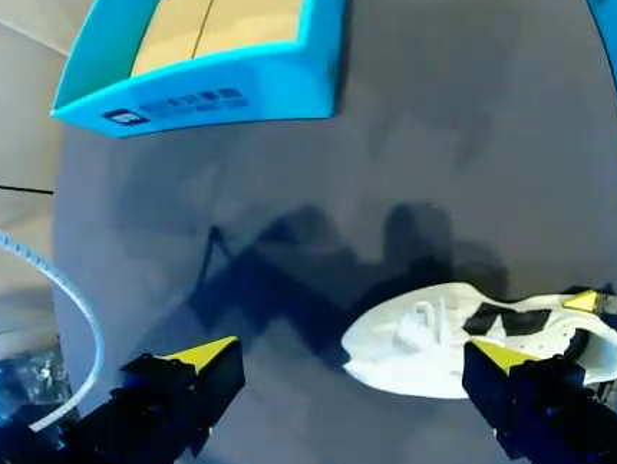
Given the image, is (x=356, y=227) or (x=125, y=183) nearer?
(x=356, y=227)

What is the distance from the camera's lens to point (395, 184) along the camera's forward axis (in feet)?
1.009

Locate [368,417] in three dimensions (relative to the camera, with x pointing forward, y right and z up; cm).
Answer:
(31.4, 6.4, -22.5)

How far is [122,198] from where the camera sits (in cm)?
40.6

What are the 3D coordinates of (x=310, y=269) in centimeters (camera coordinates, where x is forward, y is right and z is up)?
(33.1, 0.2, -4.1)

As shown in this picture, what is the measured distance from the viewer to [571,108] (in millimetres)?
247

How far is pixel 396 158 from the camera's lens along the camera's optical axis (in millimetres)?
307

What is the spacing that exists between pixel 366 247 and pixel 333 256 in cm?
3.7

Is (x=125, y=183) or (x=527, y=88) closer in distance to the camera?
(x=527, y=88)

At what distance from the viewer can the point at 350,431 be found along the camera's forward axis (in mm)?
320

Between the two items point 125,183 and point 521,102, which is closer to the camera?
point 521,102

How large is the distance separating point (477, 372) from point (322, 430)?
0.320 meters

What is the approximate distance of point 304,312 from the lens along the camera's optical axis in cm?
33.2

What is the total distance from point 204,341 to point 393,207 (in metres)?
0.291

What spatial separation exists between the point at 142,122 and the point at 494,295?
0.481 metres

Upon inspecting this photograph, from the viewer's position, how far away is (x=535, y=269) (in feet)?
0.874

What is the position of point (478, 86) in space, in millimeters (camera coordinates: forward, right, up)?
(281, 190, 170)

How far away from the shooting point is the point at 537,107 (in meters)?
0.262

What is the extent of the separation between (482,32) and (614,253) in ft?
1.098

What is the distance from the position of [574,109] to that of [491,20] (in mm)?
160

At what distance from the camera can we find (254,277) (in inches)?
13.68
